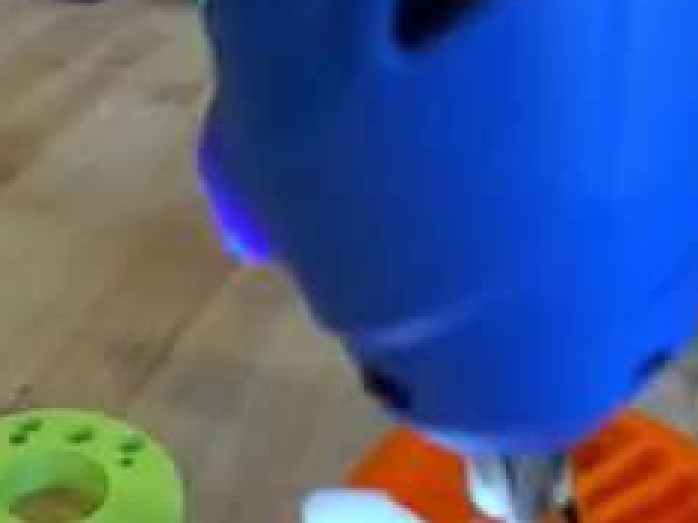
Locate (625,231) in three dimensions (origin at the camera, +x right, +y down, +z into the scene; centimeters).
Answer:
(2.1, -0.2, 8.7)

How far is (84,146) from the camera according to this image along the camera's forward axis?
0.616 metres

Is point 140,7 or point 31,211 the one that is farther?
point 140,7

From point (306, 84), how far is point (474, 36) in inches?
0.51

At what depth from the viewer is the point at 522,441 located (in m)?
0.099

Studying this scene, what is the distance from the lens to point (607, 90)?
0.265ft

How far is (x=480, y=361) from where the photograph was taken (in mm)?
92

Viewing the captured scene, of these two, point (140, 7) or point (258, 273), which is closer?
point (258, 273)

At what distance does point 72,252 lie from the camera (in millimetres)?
519

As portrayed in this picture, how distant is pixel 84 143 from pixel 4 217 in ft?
0.319

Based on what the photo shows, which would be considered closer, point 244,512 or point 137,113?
point 244,512

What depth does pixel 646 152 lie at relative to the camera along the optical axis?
85mm

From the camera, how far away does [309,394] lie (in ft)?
1.480

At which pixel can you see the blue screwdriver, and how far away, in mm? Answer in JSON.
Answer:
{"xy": [462, 87], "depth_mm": 79}

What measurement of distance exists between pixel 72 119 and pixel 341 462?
32.4 centimetres

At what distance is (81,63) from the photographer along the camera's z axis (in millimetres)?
716

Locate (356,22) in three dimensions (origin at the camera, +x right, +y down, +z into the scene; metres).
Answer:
(0.000, -0.017, 0.079)

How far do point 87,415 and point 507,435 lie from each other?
313mm
